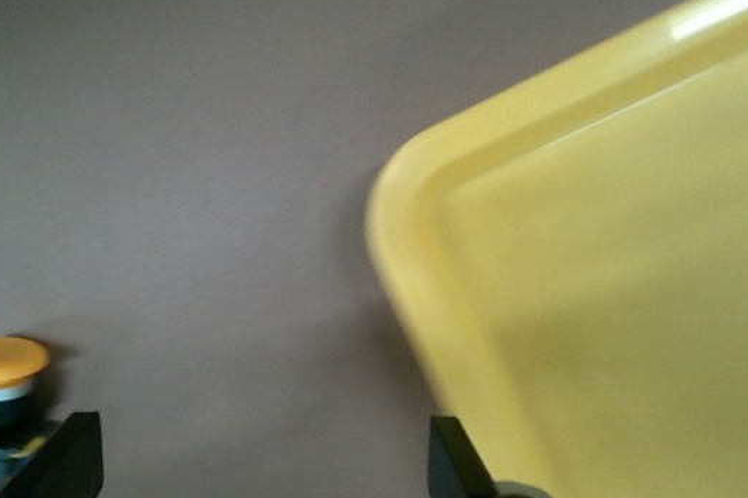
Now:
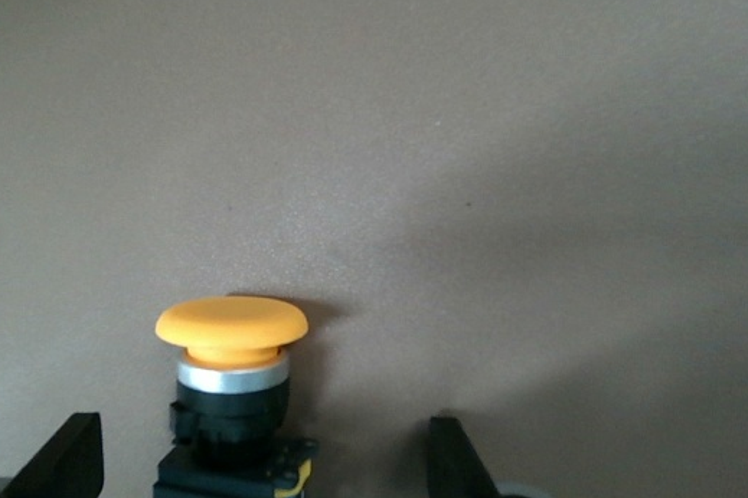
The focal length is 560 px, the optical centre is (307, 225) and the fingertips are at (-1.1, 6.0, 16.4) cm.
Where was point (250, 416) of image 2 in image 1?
[3, 413]
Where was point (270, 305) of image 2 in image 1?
[27, 348]
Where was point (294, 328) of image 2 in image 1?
[39, 364]
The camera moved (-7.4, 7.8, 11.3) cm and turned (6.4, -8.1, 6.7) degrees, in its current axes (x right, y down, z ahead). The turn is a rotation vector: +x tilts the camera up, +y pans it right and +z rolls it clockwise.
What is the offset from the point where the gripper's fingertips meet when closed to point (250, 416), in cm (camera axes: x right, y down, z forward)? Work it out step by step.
Match in image 1: (3, 413)
Lens distortion: small
With the camera's turn undone = (3, 413) rotated by (-6.4, 8.1, -6.7) degrees = (114, 501)
Shift in x = 114 - 250 = -136 px
Pixels from centre = 114 - 307 = -193 px
Depth = (focal length × move right - pixels from centre × move ahead) / shift = (560 × (-7.4) - (-193) × 11.3) / (-136) = (-4144 - (-2180.9)) / (-136) = -1963.1 / (-136) = 14.4 cm
Right of the camera = (x - centre x) × depth / focal length = (250 - 307) × 14.4 / 560 = -1.5 cm
Down from the camera = (y - centre y) × depth / focal length = (416 - 225) × 14.4 / 560 = 4.9 cm
Offset = (right, down, depth) - fingertips = (-1.5, 4.9, 14.4) - (-1.1, 6.0, 16.4) = (-0.4, -1.1, -2.0) cm
Between the fingers? maybe
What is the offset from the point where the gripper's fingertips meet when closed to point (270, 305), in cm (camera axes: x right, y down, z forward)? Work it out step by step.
Match in image 1: (27, 348)
Lens distortion: small
With the camera's turn undone = (27, 348) rotated by (-6.4, 8.1, -6.7) degrees = (132, 433)
Shift in x = 132 - 270 = -138 px
Pixels from centre = 132 - 307 = -175 px
Depth = (focal length × move right - pixels from centre × move ahead) / shift = (560 × (-7.4) - (-175) × 11.3) / (-138) = (-4144 - (-1977.5)) / (-138) = -2166.5 / (-138) = 15.7 cm
Right of the camera = (x - centre x) × depth / focal length = (270 - 307) × 15.7 / 560 = -1.0 cm
Down from the camera = (y - centre y) × depth / focal length = (305 - 225) × 15.7 / 560 = 2.2 cm
Offset = (right, down, depth) - fingertips = (-1.0, 2.2, 15.7) - (-1.1, 6.0, 16.4) = (0.1, -3.8, -0.7) cm
Between the fingers? no
